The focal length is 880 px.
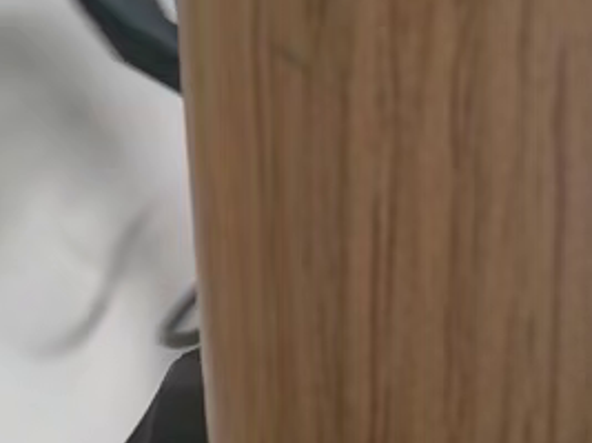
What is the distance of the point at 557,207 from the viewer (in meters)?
0.048

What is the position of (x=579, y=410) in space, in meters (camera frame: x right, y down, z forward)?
(0.016, 0.011, 0.049)

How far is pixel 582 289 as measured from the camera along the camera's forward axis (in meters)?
0.049

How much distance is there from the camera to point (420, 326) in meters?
0.049

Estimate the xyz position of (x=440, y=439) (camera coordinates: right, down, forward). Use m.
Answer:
(0.008, 0.013, 0.050)

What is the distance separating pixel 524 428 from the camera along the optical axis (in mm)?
49

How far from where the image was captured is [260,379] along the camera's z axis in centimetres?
5.1

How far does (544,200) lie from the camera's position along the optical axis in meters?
0.048

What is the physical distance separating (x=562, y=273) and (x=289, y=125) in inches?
0.68

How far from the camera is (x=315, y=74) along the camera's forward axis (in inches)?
1.91

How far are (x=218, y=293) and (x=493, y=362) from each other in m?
0.016

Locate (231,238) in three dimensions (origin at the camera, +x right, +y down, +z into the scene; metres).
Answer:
(-0.004, 0.001, 0.050)

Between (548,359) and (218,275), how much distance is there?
0.77 inches

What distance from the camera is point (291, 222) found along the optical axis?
4.9cm

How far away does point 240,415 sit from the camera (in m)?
0.051
